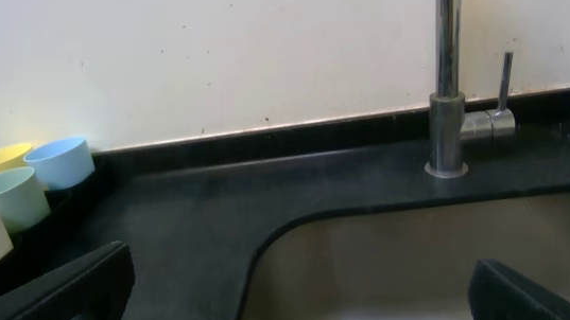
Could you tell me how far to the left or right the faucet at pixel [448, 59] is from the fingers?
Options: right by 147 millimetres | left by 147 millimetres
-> right by 147 millimetres
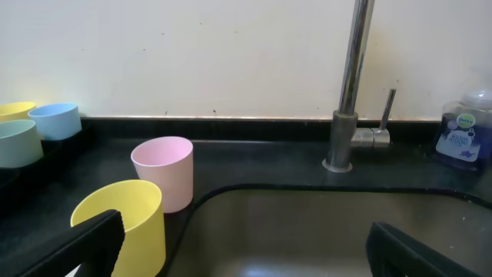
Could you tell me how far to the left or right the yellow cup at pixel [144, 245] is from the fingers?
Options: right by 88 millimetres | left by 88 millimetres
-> left by 88 millimetres
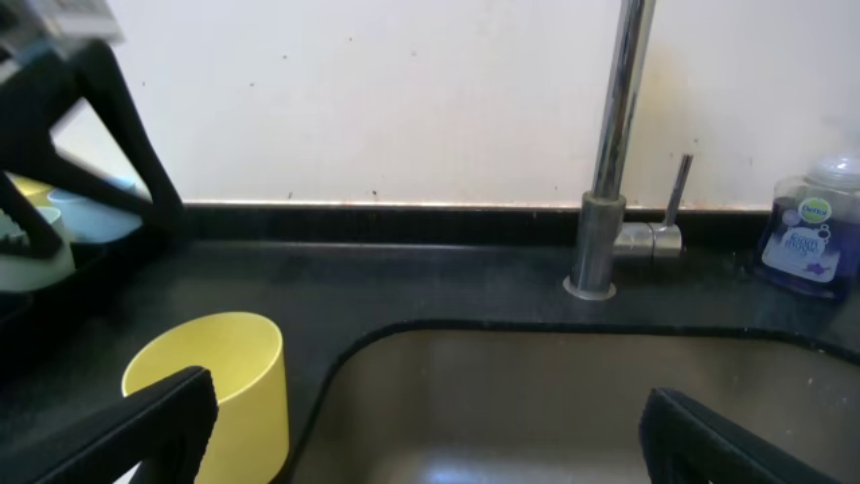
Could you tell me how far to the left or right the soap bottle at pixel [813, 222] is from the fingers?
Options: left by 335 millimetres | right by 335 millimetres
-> right by 335 millimetres
